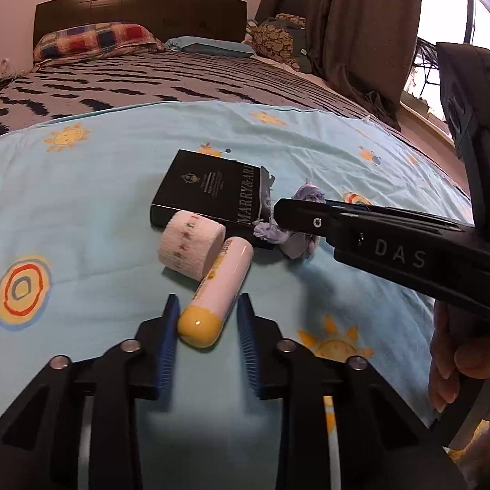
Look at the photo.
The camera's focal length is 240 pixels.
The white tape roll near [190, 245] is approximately 31 mm in width.
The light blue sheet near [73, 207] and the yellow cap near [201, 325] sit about 131 mm from each other.
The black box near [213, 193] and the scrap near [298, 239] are 64 mm apart.
